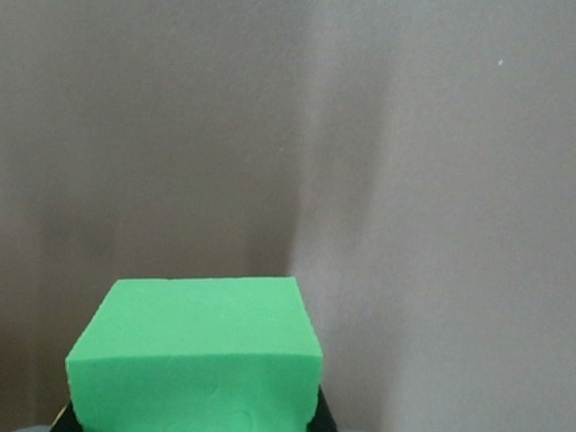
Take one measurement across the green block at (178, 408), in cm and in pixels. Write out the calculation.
Physical size ~ 5.8 cm
Edges: (74, 408), (314, 408)
Size in pixels = 314 - 74 = 240 px
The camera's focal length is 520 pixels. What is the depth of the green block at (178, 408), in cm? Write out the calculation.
Depth = focal length * physical size / size in pixels = 520 * 5.8 / 240 = 12.6 cm
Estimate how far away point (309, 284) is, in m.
0.207
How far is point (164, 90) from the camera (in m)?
0.194
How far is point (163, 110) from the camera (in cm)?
19.6
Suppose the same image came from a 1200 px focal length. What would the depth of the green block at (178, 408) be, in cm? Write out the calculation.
Depth = focal length * physical size / size in pixels = 1200 * 5.8 / 240 = 29.0 cm
